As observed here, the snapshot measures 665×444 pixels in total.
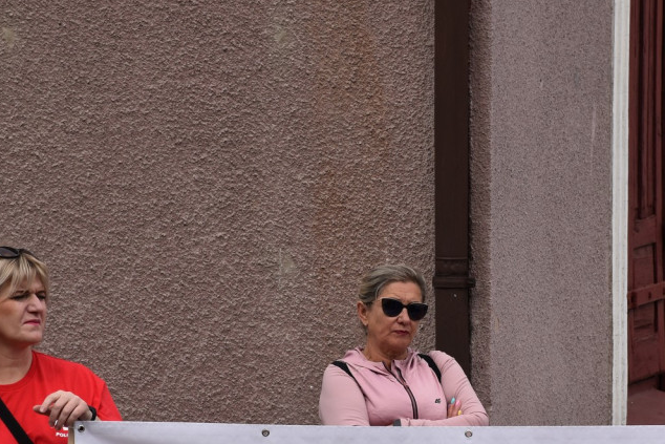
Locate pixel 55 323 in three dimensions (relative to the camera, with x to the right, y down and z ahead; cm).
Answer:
(-111, 41, 1130)

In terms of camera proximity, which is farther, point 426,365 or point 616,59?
point 616,59

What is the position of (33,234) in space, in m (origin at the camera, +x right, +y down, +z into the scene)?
(-1.19, 0.05, 11.23)

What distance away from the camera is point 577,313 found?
13373 millimetres

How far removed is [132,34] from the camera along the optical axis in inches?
443

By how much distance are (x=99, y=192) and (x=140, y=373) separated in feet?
2.46

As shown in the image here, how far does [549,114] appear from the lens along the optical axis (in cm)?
1276

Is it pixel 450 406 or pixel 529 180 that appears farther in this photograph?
pixel 529 180

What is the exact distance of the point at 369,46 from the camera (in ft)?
38.5

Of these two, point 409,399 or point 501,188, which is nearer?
point 409,399

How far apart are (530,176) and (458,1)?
108cm

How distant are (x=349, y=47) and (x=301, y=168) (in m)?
0.55

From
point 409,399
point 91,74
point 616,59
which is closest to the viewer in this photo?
point 409,399

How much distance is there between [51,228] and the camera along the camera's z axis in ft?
36.9

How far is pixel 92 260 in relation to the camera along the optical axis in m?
11.3

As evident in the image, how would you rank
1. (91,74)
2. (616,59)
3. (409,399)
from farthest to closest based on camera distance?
(616,59)
(91,74)
(409,399)

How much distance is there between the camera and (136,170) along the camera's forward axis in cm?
1130

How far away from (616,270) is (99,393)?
6019mm

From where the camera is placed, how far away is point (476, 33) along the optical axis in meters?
11.9

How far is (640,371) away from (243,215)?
468cm

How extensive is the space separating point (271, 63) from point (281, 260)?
811 millimetres

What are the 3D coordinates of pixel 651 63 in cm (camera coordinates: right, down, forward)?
(174, -86, 1533)

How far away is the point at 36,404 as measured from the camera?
309 inches
